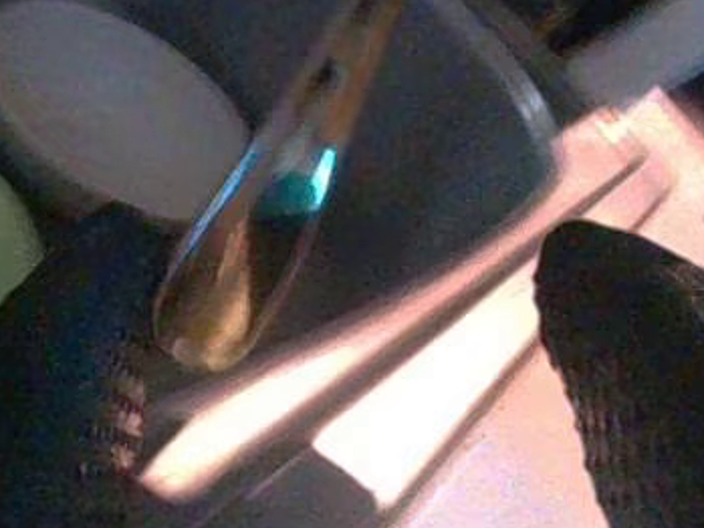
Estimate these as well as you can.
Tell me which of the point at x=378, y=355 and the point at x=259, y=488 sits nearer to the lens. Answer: the point at x=259, y=488
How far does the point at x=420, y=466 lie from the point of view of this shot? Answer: 15.2 centimeters
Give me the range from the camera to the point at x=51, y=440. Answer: 6.3 centimeters
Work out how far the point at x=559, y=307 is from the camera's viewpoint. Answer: 9.9 centimeters
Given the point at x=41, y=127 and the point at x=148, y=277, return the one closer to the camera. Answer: the point at x=148, y=277
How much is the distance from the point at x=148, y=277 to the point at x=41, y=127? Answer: 30.3 centimeters
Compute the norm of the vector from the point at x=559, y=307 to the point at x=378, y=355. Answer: 7.0 centimeters
